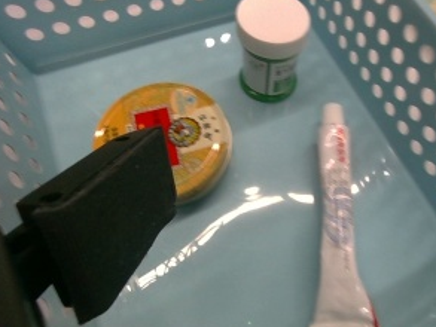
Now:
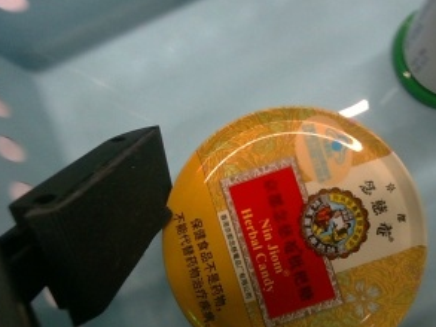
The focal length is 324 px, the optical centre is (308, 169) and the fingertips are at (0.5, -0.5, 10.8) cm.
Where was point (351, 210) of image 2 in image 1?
[193, 126]
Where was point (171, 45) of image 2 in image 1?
[121, 66]
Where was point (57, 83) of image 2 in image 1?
[47, 81]
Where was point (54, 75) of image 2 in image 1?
[46, 77]
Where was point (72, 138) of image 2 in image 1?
[51, 107]
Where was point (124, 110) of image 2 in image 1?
[86, 95]
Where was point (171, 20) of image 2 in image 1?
[123, 55]
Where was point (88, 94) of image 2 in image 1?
[66, 87]
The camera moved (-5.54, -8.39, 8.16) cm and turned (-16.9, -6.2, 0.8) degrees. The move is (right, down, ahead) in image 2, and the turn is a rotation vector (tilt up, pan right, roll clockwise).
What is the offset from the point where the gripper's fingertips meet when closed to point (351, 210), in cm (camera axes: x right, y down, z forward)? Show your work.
In image 1: (193, 126)
Lens distortion: small
With the camera's turn undone = (193, 126) rotated by (16.9, 6.2, -0.8) degrees = (222, 26)
Parallax in y = 26 - 210 = -184 px
Pixels from centre = 26 - 169 = -143 px
Depth = (focal length * move down - pixels from centre * move ahead) / parallax = (324 * (-8.39) - (-143) * 8.16) / (-184) = (-2718.36 - (-1166.88)) / (-184) = -1551.48 / (-184) = 8.4 cm
Right of the camera = (x - centre x) * depth / focal length = (351 - 308) * 8.4 / 324 = 1.1 cm
Down from the camera = (y - centre y) * depth / focal length = (210 - 169) * 8.4 / 324 = 1.1 cm
From the fingertips = (right, down, depth) - fingertips = (1.1, 1.1, 8.4) - (0.5, -0.5, 10.8) = (0.6, 1.6, -2.4) cm
Is that point where the fingertips would close? maybe
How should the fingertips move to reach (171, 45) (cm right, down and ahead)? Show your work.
In image 1: (121, 66)
Lens distortion: small
With the camera's turn undone = (121, 66) rotated by (16.9, 6.2, -0.8) degrees = (140, -41)
Parallax in y = -41 - 45 = -86 px
Pixels from centre = -41 - 169 = -210 px
Depth = (focal length * move down - pixels from centre * move ahead) / parallax = (324 * (-8.39) - (-210) * 8.16) / (-86) = (-2718.36 - (-1713.6)) / (-86) = -1004.76 / (-86) = 11.7 cm
Right of the camera = (x - centre x) * depth / focal length = (171 - 308) * 11.7 / 324 = -4.9 cm
Down from the camera = (y - centre y) * depth / focal length = (45 - 169) * 11.7 / 324 = -4.5 cm
From the fingertips = (right, down, depth) - fingertips = (-4.9, -4.5, 11.7) - (0.5, -0.5, 10.8) = (-5.4, -4.0, 0.9) cm
Is that point where the fingertips would close? no
